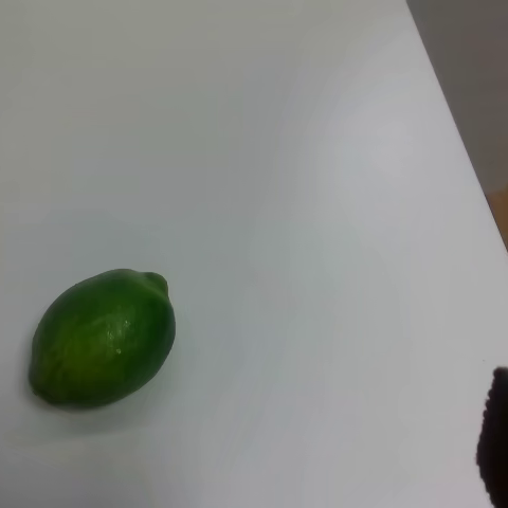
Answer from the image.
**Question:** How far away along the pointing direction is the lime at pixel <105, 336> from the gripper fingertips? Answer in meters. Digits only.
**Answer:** 0.195

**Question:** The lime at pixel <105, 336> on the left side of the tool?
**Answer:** Yes.

